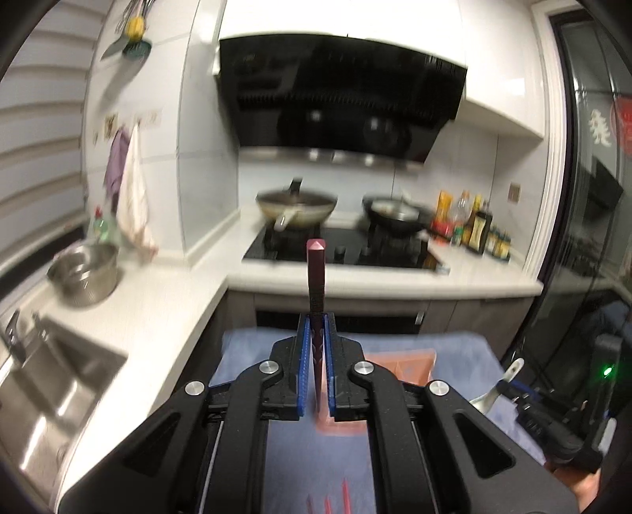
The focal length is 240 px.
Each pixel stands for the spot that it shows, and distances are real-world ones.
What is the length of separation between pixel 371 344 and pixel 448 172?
1062 mm

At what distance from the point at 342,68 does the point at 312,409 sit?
3.151 ft

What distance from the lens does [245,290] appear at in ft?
2.407

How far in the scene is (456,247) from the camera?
1.089m

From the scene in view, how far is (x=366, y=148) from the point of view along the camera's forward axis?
102.1 centimetres

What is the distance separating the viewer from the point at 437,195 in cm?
119.1

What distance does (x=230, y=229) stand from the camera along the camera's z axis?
3.524 ft

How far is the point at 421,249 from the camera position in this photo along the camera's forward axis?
0.953 m

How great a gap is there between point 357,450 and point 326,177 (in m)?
1.117

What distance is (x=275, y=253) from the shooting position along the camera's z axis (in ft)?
2.835

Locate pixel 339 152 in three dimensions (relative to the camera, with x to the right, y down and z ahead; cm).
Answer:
(10.7, -48.1, 104.5)

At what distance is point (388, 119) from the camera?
34.61 inches

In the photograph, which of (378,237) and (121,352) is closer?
(121,352)

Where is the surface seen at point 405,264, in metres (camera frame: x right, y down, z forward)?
(0.331, 0.030, 0.861)

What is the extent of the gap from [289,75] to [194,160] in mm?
436

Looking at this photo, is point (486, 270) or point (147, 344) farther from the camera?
point (486, 270)

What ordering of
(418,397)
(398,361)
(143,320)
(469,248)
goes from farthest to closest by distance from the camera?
(469,248) → (143,320) → (398,361) → (418,397)
